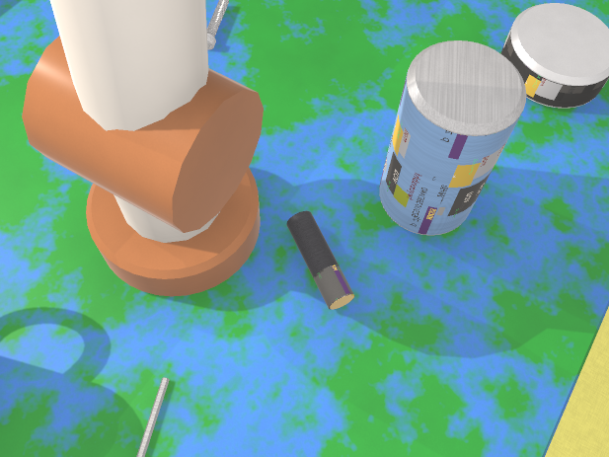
Which would the camera see as farther away: the spot at pixel 250,158 or the can near 561,53? -> the can near 561,53
Which would the camera see as farther away: the spot at pixel 199,123 or the battery near 320,260? -> the battery near 320,260
Which would the camera see as farther away: the spot at pixel 114,120 or the bolt near 216,22? -> the bolt near 216,22
Which would the camera see as farther away: the spot at pixel 57,88 or the spot at pixel 528,19? -> the spot at pixel 528,19
Which would the camera see as farther away: the spot at pixel 196,75 or the spot at pixel 136,218? -> the spot at pixel 136,218
